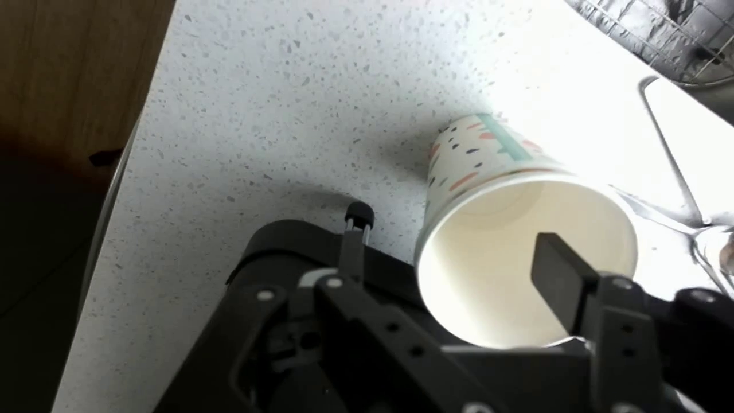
Taking 0.15 m as the threshold, is the table located at x=257, y=133 beyond it from the camera? Answer yes or no.
yes
Taking 0.3 m as the threshold, is pixel x=712, y=41 beyond it from the camera? Answer yes or no.
yes
Taking 0.15 m as the threshold, is pixel x=258, y=177 beyond it from the camera? Answer yes or no.
yes
Taking 0.15 m as the threshold, is pixel x=559, y=144 beyond it from the camera? Answer yes or no.
yes
